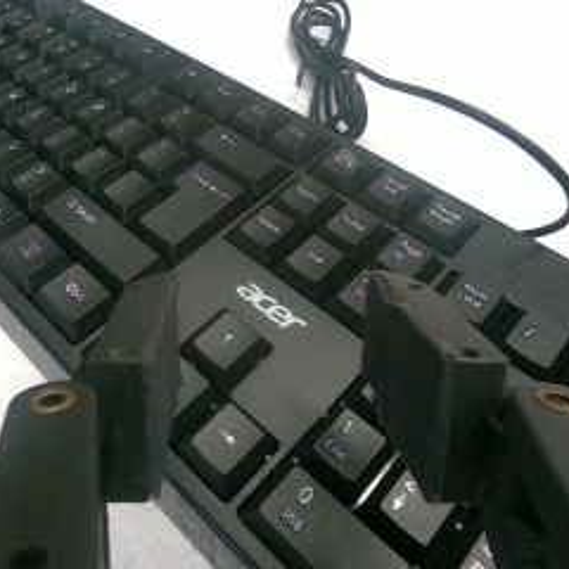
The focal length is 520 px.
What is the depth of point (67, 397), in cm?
6.9
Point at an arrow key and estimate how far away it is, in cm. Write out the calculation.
Position in the image: (228, 342)
Edge pixels: (203, 373), (248, 328)
Span in pixels = √((248 - 203)² + (373 - 328)²) = 64 px
Actual span ≈ 1.8 cm
Distance = focal length × actual span / span in pixels = 520 × 1.8 / 64 = 14.6 cm
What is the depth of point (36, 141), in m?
0.193
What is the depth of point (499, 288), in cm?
14.9
